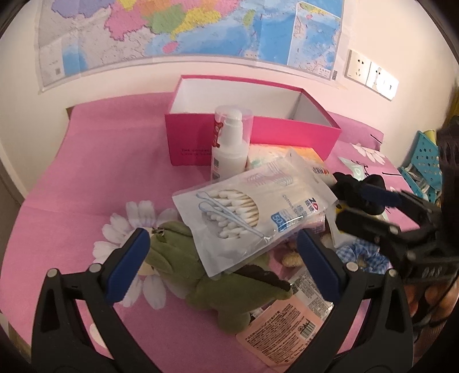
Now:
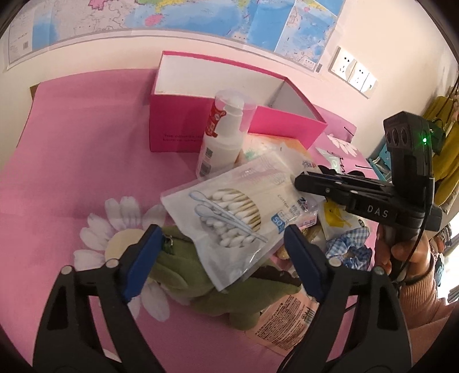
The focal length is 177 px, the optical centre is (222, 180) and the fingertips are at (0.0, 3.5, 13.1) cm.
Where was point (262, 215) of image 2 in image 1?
[261, 213]
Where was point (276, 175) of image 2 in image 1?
[283, 178]
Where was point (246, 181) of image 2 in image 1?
[250, 183]
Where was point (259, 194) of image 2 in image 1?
[261, 194]
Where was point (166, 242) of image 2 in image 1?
[158, 233]
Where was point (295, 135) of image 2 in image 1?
[309, 144]
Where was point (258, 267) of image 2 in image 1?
[247, 262]
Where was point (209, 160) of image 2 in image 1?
[217, 169]
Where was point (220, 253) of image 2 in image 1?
[215, 243]
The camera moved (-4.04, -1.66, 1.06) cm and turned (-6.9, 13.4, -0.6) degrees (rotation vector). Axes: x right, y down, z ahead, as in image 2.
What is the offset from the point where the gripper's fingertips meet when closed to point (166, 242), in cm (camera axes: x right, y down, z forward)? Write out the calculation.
Same point in image 1: (158, 233)
Lens distortion: small
Without the rotation = (158, 233) rotated by (6.9, -13.4, 0.6) degrees = (108, 214)
Disparity in x = 108 - 166 = -58 px
Pixels from centre = 108 - 222 = -114 px
Depth = (focal length · move right - pixels from centre · move ahead) / disparity = (177 · (-4.04) - (-114) · 1.06) / (-58) = (-715.08 - (-120.84)) / (-58) = -594.24 / (-58) = 10.2 cm
Right of the camera ≈ -3.5 cm
Down from the camera ≈ 3.9 cm
From the fingertips = (right, down, depth) - fingertips = (-3.5, 3.9, 10.2) - (0.0, 3.5, 13.1) = (-3.5, 0.4, -2.9) cm
Would the fingertips close on that exact spot? maybe
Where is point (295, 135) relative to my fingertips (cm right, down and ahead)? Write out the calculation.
Same point in image 1: (309, 144)
Lens distortion: too large to triangulate
Depth by eye ≈ 26.6 cm
Right of the camera ≈ 11.9 cm
Down from the camera ≈ -7.4 cm
From the fingertips = (right, down, depth) - fingertips = (11.9, -7.4, 26.6) - (0.0, 3.5, 13.1) = (11.9, -10.9, 13.5) cm
Would the fingertips close on that exact spot? no
